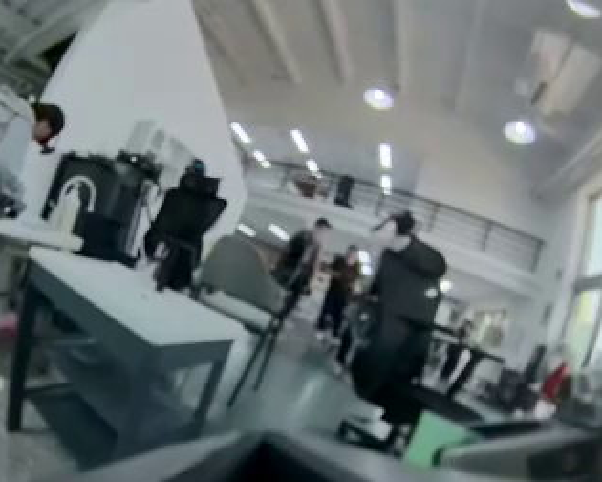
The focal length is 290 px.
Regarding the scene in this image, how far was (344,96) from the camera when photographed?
7416 mm

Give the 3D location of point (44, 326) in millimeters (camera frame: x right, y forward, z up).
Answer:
(-1431, 1194, -433)

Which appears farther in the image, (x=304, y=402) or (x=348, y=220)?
(x=348, y=220)

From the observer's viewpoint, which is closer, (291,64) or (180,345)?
(180,345)

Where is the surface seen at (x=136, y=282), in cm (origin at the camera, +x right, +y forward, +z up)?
(-59.7, 93.8, -13.7)

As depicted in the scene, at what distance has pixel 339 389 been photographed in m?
2.27

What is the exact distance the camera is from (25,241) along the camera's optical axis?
40.06 inches

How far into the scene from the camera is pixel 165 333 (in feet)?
1.87

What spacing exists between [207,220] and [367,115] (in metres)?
6.72

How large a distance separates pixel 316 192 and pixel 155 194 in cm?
570.8

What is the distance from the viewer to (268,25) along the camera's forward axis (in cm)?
611.5

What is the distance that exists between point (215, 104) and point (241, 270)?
3.83 meters

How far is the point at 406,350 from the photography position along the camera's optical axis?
1113 mm

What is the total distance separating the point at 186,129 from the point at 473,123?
262.75 inches

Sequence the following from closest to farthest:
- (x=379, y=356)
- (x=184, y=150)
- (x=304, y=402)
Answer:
(x=379, y=356), (x=304, y=402), (x=184, y=150)

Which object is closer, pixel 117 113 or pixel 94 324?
pixel 94 324

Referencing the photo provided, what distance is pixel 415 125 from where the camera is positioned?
7017 millimetres

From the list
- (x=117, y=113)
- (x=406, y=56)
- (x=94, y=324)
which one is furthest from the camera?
(x=406, y=56)

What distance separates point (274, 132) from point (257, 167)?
40.76 inches

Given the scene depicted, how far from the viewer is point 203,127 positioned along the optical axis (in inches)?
160.75

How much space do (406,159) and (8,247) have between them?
7.52 meters

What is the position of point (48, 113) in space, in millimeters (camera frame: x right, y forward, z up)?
(-1234, 1112, 708)

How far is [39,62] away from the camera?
2.80 m
